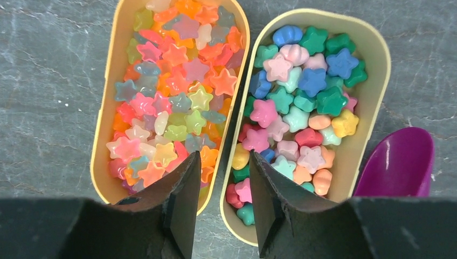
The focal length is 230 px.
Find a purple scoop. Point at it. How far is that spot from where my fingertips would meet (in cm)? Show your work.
Where the fingertips would meet: pixel (224, 156), depth ≈ 15.0 cm
Purple scoop: pixel (399, 167), depth ≈ 18.2 cm
Forward = object depth - fingertip depth = 18.2 - 15.0 = 3.2 cm
Right of the fingertips ≈ 13.7 cm
Down from the fingertips ≈ 1.3 cm
Total distance = √(forward² + right² + down²) = √(3.2² + 13.7² + 1.3²) = 14.1 cm
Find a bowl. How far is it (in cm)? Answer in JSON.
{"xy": [338, 24], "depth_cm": 17.2}
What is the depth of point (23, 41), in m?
0.217
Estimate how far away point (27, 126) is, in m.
0.230
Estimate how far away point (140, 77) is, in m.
0.198
